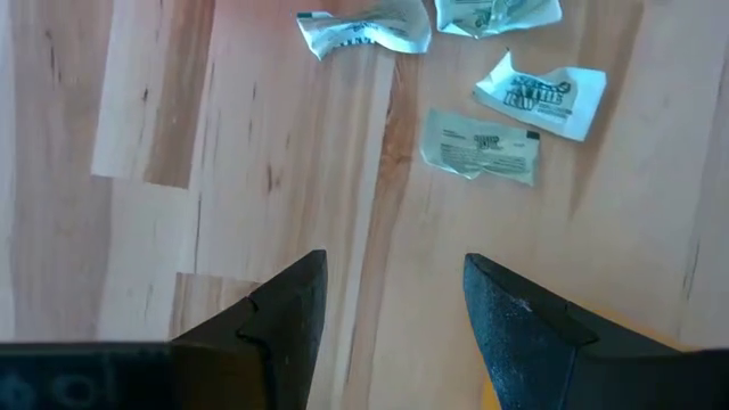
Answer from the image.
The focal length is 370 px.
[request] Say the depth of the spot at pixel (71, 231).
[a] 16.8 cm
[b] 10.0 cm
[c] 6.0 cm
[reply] a
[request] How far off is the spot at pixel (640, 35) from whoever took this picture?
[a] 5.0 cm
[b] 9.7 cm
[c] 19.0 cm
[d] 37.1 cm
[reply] c
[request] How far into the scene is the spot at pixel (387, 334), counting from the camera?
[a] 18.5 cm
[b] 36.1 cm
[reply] a
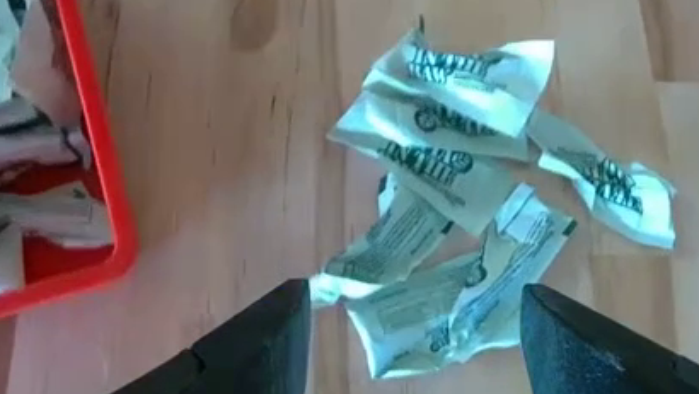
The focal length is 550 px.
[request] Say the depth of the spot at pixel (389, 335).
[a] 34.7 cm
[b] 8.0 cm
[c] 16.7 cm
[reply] c
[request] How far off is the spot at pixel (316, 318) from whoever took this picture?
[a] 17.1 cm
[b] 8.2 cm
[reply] a
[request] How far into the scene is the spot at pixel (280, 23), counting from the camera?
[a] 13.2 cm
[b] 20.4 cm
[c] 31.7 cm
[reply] b
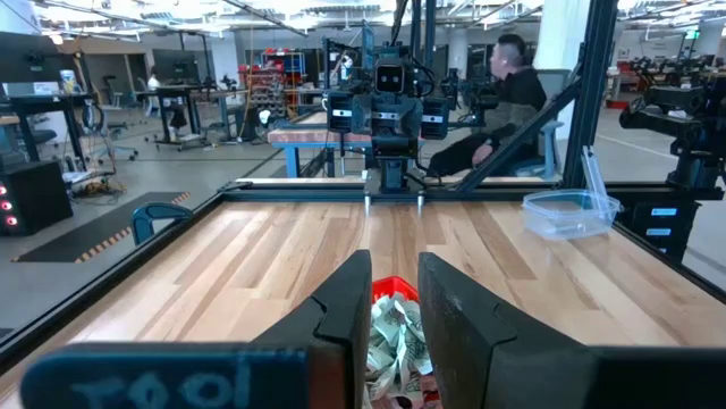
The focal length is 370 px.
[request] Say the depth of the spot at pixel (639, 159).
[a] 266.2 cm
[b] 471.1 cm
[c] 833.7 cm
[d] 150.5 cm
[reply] a
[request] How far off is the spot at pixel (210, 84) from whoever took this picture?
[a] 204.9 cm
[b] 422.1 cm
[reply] b
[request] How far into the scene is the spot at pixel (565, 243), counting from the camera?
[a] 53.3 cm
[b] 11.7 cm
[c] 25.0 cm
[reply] a
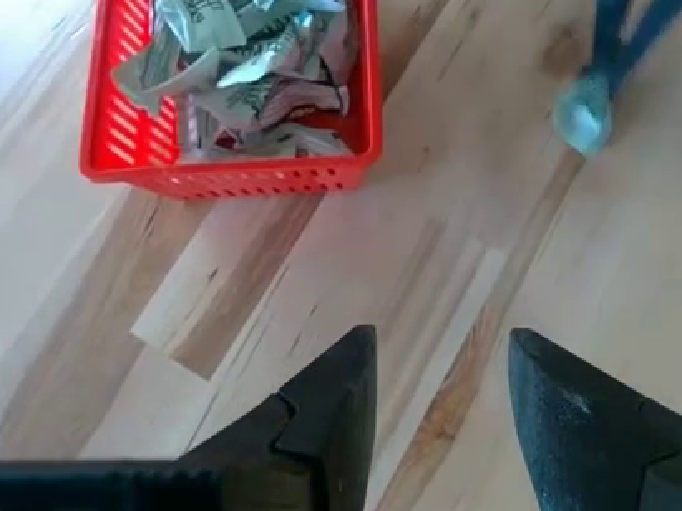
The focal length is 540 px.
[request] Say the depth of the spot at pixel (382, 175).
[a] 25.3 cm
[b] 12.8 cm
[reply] a
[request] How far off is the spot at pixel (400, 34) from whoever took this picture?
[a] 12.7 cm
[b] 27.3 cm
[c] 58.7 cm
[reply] b
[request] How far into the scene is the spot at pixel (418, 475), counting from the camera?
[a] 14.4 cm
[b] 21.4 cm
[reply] b
